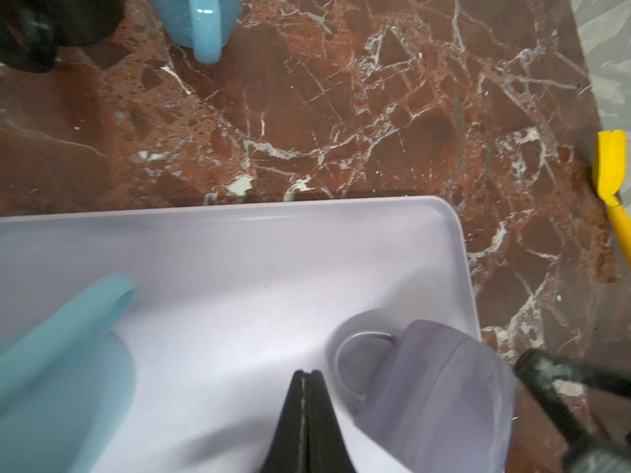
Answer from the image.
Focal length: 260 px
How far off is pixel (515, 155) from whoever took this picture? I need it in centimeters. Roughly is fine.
Maybe 34cm.
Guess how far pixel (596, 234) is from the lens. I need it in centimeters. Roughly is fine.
Roughly 38cm from the viewpoint.
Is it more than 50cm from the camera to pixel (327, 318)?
no
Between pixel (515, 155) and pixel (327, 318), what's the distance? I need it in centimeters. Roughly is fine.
Roughly 31cm.
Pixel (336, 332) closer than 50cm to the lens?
yes
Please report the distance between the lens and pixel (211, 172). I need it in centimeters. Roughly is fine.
Approximately 21cm.
